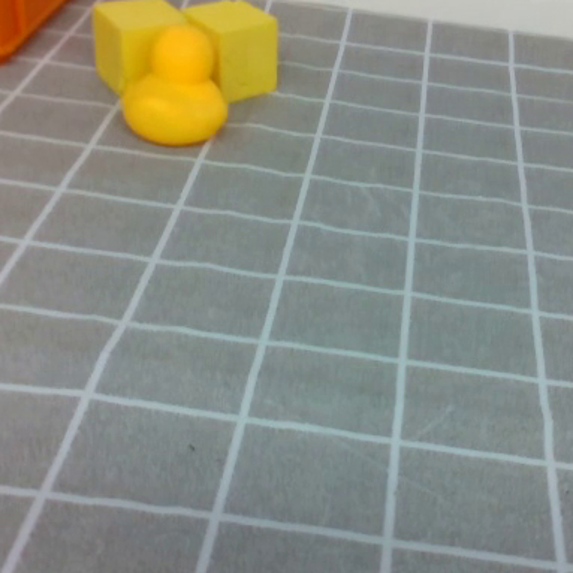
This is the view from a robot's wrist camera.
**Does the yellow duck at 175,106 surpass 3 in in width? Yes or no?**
no

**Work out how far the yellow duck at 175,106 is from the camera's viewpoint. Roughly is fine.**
Looks like 41 cm.

